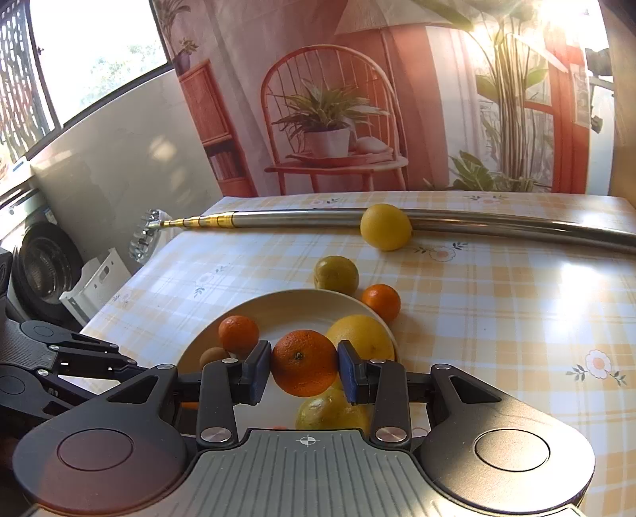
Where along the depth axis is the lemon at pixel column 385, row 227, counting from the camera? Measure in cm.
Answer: 32.4cm
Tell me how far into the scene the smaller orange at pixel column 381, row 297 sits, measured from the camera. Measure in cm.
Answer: 25.2cm
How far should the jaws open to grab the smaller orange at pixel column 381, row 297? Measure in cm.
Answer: 3.6cm
